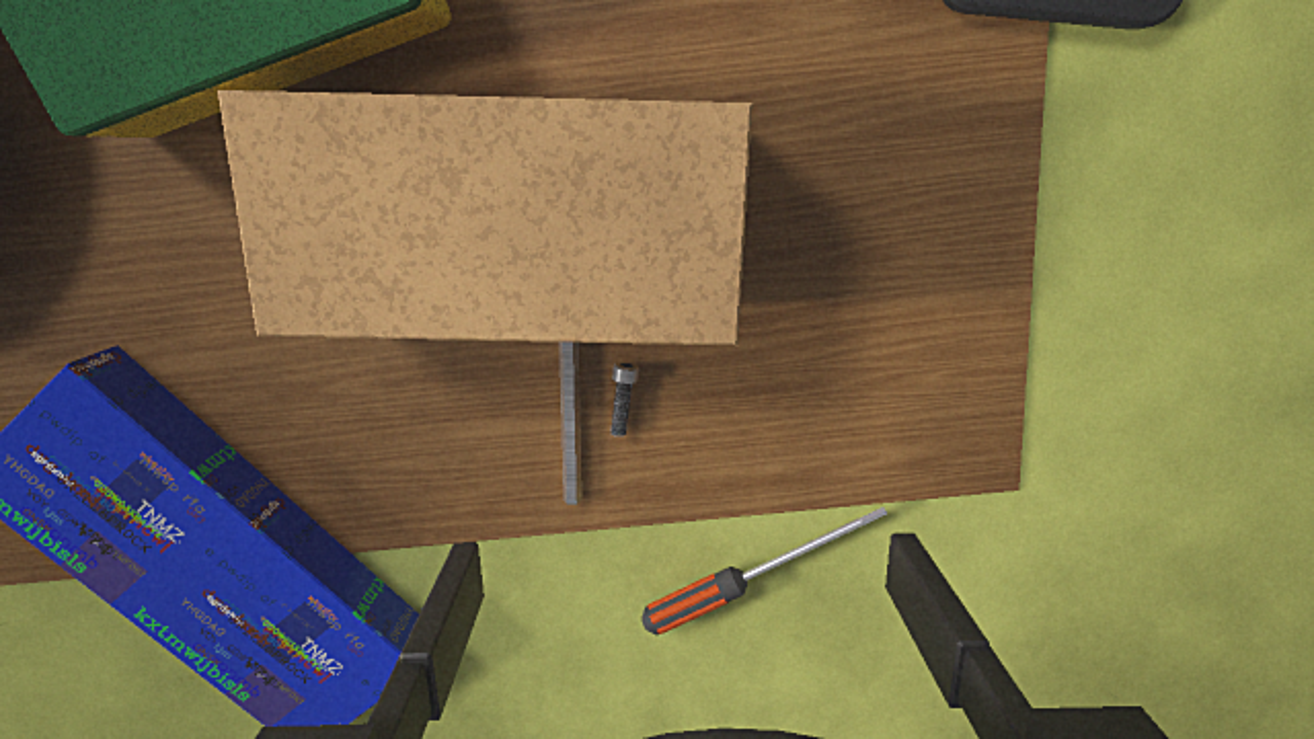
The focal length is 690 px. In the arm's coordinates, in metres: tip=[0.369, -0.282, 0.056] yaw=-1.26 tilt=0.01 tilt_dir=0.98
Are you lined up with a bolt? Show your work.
Bolt: pixel (623, 395)
Spot straight below the gripper: (671, 381)
Offset right in the picture: about -0.017 m
Offset up in the picture: about -0.002 m
Picture right, in the arm's axes = (cos(yaw), sin(yaw)) = (cos(-1.26), sin(-1.26)) = (0.306, -0.952)
Picture up, in the arm's axes = (-sin(yaw), cos(yaw)) = (0.952, 0.306)
Move = offset right * picture right + offset up * picture up = -0.017 * (0.306, -0.952) + (-0.002) * (0.952, 0.306) = (-0.007, 0.016) m
Goal = tip + move = (0.369, -0.282) + (-0.007, 0.016) = (0.362, -0.266) m
Distance to move = sqrt((-0.007)^2 + 0.016^2) = 0.017 m
Lined up (within 0.02 m)? 0.017 < 0.02, so yes
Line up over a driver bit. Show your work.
Driver bit: pixel (569, 421)
Spot straight below the gripper: (671, 381)
Offset right in the picture: about -0.038 m
Offset up in the picture: about -0.012 m
Picture right, in the arm's axes = (cos(yaw), sin(yaw)) = (cos(-1.26), sin(-1.26)) = (0.306, -0.952)
Picture up, in the arm's axes = (-sin(yaw), cos(yaw)) = (0.952, 0.306)
Move = offset right * picture right + offset up * picture up = -0.038 * (0.306, -0.952) + (-0.012) * (0.952, 0.306) = (-0.023, 0.033) m
Goal = tip + move = (0.369, -0.282) + (-0.023, 0.033) = (0.346, -0.249) m
Distance to move = sqrt((-0.023)^2 + 0.033^2) = 0.040 m
Lined up before the move (within 0.02 m)? 0.040 >= 0.02, so no
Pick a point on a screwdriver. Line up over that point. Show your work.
Screwdriver: pixel (727, 584)
Spot straight below the gripper: (671, 381)
Offset right in the picture: about 0.021 m
Offset up in the picture: about -0.079 m
Picture right, in the arm's axes = (cos(yaw), sin(yaw)) = (cos(-1.26), sin(-1.26)) = (0.306, -0.952)
Picture up, in the arm's axes = (-sin(yaw), cos(yaw)) = (0.952, 0.306)
Move = offset right * picture right + offset up * picture up = 0.021 * (0.306, -0.952) + (-0.079) * (0.952, 0.306) = (-0.069, -0.044) m
Goal = tip + move = (0.369, -0.282) + (-0.069, -0.044) = (0.300, -0.326) m
Distance to move = sqrt((-0.069)^2 + (-0.044)^2) = 0.082 m
Lined up before the move (within 0.02 m)? 0.082 >= 0.02, so no
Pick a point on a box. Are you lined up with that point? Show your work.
Box: pixel (489, 216)
Spot straight below the gripper: (671, 381)
Offset right in the picture: about -0.048 m
Offset up in the picture: about 0.066 m
Picture right, in the arm's axes = (cos(yaw), sin(yaw)) = (cos(-1.26), sin(-1.26)) = (0.306, -0.952)
Picture up, in the arm's axes = (-sin(yaw), cos(yaw)) = (0.952, 0.306)
Move = offset right * picture right + offset up * picture up = -0.048 * (0.306, -0.952) + 0.066 * (0.952, 0.306) = (0.048, 0.066) m
Goal = tip + move = (0.369, -0.282) + (0.048, 0.066) = (0.417, -0.216) m
Distance to move = sqrt(0.048^2 + 0.066^2) = 0.082 m
Lined up (within 0.02 m)? 0.082 >= 0.02, so no
